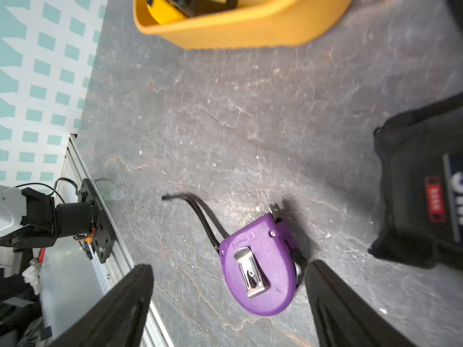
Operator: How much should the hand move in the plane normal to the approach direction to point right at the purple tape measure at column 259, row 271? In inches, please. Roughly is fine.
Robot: Right 1 in and down 2 in.
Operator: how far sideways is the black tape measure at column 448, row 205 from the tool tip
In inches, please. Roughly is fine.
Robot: Right 4 in.
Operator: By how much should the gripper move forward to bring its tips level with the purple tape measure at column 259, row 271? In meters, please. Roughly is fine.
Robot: Approx. 0.04 m.
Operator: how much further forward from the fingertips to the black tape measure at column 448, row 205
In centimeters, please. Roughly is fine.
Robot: Approx. 1 cm.
